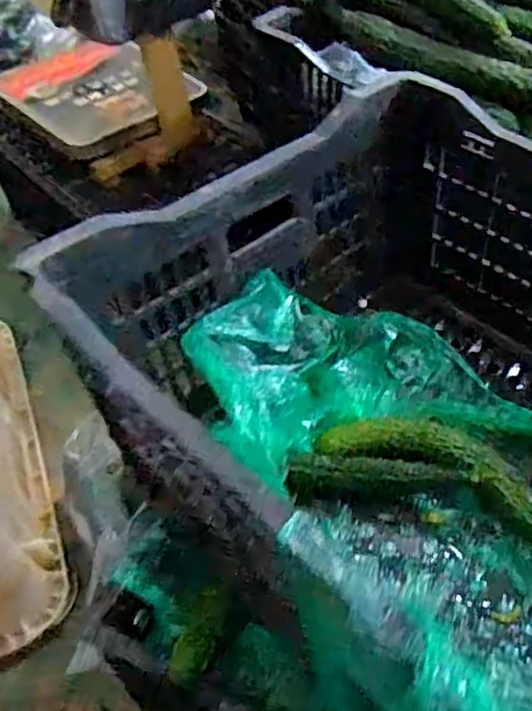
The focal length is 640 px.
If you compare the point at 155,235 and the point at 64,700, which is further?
the point at 64,700

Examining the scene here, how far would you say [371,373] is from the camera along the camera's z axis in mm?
603

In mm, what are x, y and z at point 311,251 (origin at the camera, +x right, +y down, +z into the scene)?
(48, -96, 605)

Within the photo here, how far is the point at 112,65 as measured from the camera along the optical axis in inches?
51.74

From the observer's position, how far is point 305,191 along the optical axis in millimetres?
567

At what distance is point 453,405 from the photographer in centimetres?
58.8

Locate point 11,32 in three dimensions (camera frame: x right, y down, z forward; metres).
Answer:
(-0.723, -0.953, 2.110)

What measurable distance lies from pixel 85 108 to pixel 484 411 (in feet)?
3.298

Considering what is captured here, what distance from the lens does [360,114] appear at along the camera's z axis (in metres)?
0.558

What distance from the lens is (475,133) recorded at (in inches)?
22.01

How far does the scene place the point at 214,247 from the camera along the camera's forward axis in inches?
21.02

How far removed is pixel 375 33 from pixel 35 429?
32.84 inches

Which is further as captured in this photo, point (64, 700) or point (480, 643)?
point (64, 700)

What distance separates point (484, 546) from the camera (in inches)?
19.44

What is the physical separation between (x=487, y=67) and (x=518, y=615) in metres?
0.557

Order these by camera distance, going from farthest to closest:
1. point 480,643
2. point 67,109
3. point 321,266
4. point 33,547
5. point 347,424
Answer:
1. point 67,109
2. point 33,547
3. point 321,266
4. point 347,424
5. point 480,643

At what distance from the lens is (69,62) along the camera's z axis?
1352 millimetres

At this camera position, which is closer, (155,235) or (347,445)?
(155,235)

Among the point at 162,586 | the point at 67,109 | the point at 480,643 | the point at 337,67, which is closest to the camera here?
the point at 480,643

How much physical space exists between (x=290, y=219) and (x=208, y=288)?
0.321ft

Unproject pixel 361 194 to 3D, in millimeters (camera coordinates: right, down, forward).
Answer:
(96, -153, 612)

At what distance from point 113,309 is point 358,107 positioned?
10.55 inches

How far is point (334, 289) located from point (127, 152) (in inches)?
27.43
